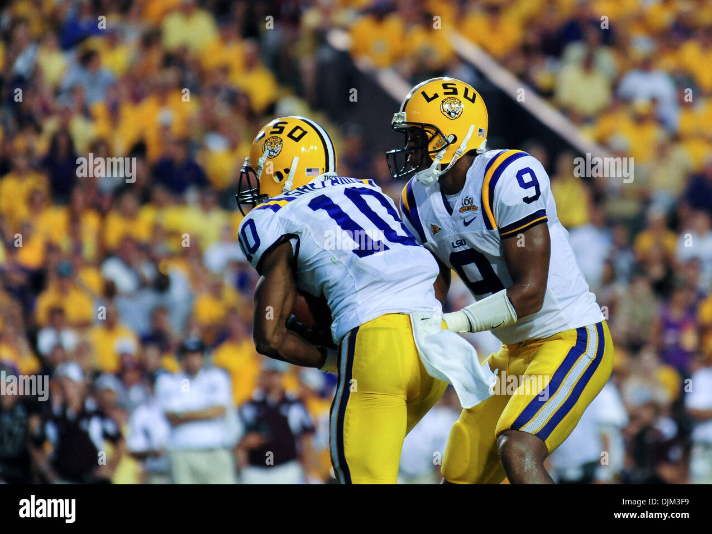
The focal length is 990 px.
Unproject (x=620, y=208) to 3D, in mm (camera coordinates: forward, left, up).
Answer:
(9411, -2527, 562)

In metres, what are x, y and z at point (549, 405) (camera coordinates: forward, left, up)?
(4.03, -0.79, -0.57)

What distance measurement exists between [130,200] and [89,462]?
303cm

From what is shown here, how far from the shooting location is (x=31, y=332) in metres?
8.44

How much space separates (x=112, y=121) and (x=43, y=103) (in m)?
0.82

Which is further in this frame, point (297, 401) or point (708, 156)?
point (708, 156)

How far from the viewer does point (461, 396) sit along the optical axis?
3.97 metres

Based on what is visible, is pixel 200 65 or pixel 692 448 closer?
pixel 692 448

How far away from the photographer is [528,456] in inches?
152

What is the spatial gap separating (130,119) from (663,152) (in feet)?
17.7

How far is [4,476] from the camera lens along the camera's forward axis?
715 cm

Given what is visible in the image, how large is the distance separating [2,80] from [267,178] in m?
7.40

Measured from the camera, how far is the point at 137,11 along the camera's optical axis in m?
11.1

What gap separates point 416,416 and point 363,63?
275 inches

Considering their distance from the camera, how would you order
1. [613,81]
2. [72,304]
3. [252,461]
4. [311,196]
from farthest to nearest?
1. [613,81]
2. [72,304]
3. [252,461]
4. [311,196]

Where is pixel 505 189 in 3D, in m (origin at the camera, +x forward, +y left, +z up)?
(4.20, -0.64, 0.33)

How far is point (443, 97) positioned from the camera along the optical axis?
446 centimetres

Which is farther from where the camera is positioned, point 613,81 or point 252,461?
point 613,81

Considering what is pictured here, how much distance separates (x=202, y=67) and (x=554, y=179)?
3.97 meters

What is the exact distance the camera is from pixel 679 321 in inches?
330

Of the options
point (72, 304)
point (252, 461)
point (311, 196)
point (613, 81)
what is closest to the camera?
point (311, 196)

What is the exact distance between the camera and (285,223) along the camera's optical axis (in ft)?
13.2

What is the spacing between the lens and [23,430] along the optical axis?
726 cm
